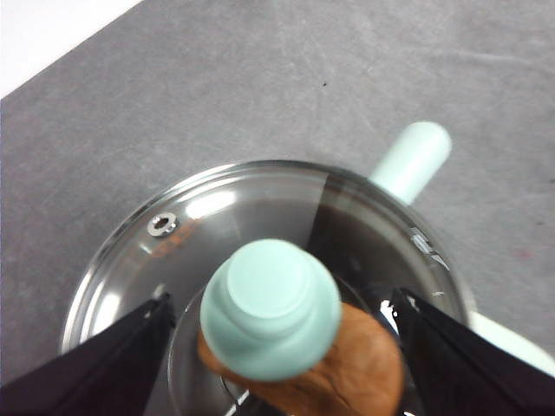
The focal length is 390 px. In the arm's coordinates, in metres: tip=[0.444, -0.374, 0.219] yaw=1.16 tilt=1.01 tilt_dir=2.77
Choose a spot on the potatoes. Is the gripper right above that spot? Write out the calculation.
Potatoes: pixel (347, 373)
Where the gripper would land: (287, 302)
Offset right in the image ~ 0.020 m
Offset up in the image ~ -0.011 m
Image right, in the arm's axes = (cos(yaw), sin(yaw)) = (cos(1.16), sin(1.16)) = (0.399, 0.917)
Image up, in the arm's axes = (-sin(yaw), cos(yaw)) = (-0.917, 0.399)
Move = offset right * image right + offset up * image up = 0.020 * (0.399, 0.917) + (-0.011) * (-0.917, 0.399) = (0.018, 0.014) m
New position = tip + move = (0.444, -0.374) + (0.018, 0.014) = (0.462, -0.360) m
Distance to move = sqrt(0.018**2 + 0.014**2) = 0.023 m
Lined up (within 0.02 m)? 0.023 >= 0.02, so no
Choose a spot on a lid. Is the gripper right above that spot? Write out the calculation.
Lid: pixel (218, 226)
Where the gripper would land: (287, 302)
Offset right in the image ~ -0.035 m
Offset up in the image ~ 0.056 m
Image right, in the arm's axes = (cos(yaw), sin(yaw)) = (cos(1.16), sin(1.16)) = (0.399, 0.917)
Image up, in the arm's axes = (-sin(yaw), cos(yaw)) = (-0.917, 0.399)
Move = offset right * image right + offset up * image up = -0.035 * (0.399, 0.917) + 0.056 * (-0.917, 0.399) = (-0.065, -0.010) m
New position = tip + move = (0.444, -0.374) + (-0.065, -0.010) = (0.379, -0.384) m
Distance to move = sqrt((-0.065)**2 + (-0.010)**2) = 0.066 m
Lined up (within 0.02 m)? 0.066 >= 0.02, so no
